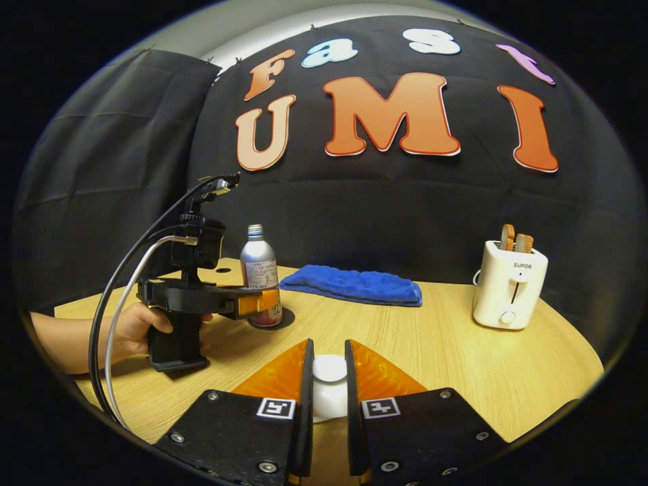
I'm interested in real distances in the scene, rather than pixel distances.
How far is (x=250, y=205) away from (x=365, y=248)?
1.504 feet

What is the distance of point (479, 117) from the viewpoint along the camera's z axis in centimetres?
35.0

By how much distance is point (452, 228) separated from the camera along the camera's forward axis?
495mm

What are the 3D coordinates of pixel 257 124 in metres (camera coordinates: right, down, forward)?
(-0.261, -0.527, 0.699)

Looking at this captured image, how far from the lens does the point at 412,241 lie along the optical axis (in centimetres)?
56.2

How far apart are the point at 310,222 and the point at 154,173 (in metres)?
0.786

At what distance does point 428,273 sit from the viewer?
566 mm

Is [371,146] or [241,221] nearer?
[371,146]

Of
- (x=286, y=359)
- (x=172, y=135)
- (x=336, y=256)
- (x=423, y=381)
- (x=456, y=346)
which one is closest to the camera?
(x=286, y=359)

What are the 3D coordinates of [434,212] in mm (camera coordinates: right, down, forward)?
(288, -93, 508)

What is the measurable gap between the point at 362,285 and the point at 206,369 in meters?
0.424

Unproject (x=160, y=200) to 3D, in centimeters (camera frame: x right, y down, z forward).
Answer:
(-74.0, -22.5, 75.3)

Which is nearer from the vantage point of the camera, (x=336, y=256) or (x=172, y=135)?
(x=336, y=256)

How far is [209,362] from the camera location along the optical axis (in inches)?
9.72

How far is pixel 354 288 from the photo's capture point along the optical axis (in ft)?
1.709

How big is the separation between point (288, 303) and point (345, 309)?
13.6cm

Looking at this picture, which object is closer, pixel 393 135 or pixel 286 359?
pixel 286 359

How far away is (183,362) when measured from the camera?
19.7 cm

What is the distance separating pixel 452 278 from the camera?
53.6 centimetres

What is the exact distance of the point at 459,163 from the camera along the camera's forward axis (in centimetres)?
43.2

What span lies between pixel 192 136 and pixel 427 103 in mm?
1100

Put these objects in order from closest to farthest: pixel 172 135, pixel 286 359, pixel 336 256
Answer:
pixel 286 359
pixel 336 256
pixel 172 135

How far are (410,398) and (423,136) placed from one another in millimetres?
598
